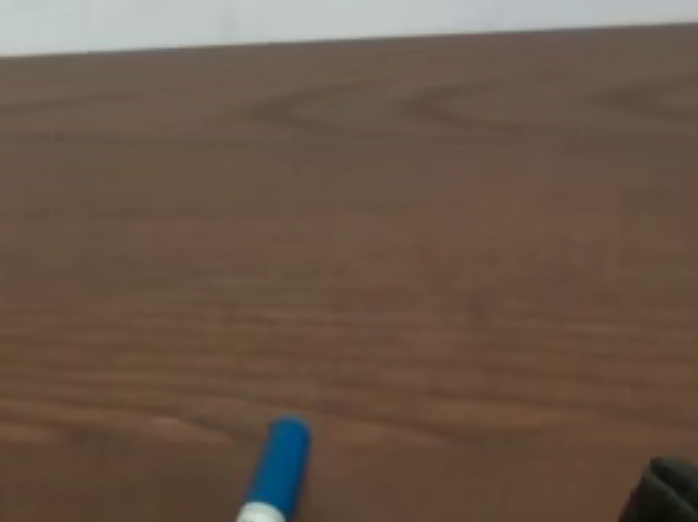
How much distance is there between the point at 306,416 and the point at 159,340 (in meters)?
0.07

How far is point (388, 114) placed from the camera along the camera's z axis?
525 millimetres

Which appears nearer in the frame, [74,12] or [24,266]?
[24,266]

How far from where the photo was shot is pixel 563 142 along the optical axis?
0.50 metres

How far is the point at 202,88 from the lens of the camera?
0.56 meters

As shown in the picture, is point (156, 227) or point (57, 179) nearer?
point (156, 227)

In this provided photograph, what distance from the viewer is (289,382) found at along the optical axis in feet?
1.16

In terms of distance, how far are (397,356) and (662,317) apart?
106mm

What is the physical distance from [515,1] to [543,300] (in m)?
0.27

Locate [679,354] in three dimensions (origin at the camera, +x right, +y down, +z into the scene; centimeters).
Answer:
(11.9, 3.3, 36.7)

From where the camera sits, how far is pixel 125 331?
37.5 centimetres

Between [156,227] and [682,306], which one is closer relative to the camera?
[682,306]

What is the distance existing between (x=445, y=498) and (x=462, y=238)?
0.15 meters

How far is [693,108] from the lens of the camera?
523 mm

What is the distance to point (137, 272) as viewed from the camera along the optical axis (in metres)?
0.41

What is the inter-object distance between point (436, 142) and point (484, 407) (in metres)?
0.19

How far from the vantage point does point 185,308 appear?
38.7 cm

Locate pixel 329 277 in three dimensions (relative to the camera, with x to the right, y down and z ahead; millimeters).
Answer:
(-10, 7, 404)

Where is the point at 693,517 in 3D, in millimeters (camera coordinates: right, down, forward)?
(30, 23, 91)

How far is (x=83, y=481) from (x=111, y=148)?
0.783ft

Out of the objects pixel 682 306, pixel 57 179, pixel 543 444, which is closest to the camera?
pixel 543 444

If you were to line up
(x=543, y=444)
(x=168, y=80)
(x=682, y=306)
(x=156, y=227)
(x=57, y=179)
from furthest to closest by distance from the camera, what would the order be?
(x=168, y=80) > (x=57, y=179) > (x=156, y=227) > (x=682, y=306) > (x=543, y=444)

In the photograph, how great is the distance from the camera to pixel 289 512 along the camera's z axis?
0.30m
